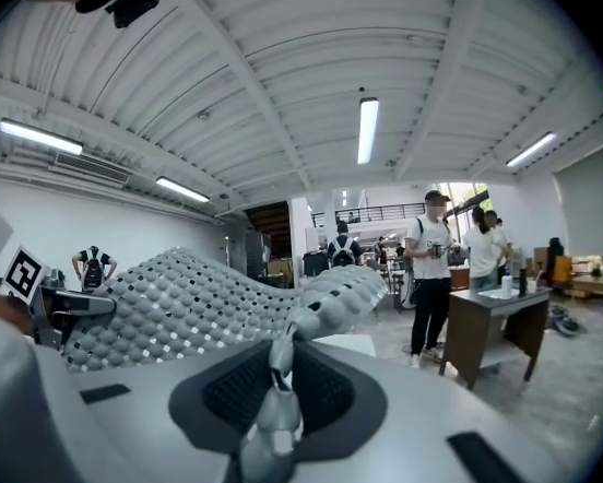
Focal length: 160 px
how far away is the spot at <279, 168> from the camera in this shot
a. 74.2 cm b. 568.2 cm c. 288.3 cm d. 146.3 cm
c.
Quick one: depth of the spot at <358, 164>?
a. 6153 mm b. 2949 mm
b.
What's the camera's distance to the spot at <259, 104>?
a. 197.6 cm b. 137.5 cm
b.
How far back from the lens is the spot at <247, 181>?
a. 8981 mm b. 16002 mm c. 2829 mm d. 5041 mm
c.
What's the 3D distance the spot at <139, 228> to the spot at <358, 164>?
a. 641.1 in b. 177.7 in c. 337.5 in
b.
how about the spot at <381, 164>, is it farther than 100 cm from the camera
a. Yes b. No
a.
